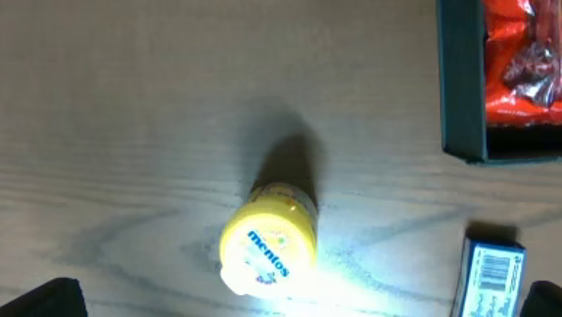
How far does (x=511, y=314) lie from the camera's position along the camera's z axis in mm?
332

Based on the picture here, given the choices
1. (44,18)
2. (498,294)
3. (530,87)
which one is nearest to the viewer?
(530,87)

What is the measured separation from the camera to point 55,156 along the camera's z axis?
14.60 inches

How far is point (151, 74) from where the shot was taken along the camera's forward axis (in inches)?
14.05

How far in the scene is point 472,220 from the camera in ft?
1.14

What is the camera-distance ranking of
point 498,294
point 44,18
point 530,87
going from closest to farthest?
point 530,87 < point 498,294 < point 44,18

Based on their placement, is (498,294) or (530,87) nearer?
(530,87)

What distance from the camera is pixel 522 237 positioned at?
347 mm

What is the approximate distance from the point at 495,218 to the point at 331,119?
0.468 feet

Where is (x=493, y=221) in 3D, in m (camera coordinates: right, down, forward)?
(0.158, 0.047, 0.347)

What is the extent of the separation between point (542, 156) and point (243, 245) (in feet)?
0.59

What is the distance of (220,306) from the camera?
373 mm

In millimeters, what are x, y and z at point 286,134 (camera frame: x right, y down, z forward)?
(5, -18, 353)

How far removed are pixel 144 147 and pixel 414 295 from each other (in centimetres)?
23.4

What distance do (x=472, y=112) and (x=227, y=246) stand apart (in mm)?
164

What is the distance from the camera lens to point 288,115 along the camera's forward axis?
352mm

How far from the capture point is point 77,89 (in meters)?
0.36

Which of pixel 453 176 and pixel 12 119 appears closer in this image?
pixel 453 176

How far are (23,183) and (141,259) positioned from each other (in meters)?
0.11

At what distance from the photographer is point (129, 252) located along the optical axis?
37.5 centimetres

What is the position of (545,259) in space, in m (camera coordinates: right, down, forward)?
(0.198, 0.075, 0.347)

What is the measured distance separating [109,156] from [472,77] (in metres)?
0.27

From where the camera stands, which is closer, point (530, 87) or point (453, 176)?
point (530, 87)
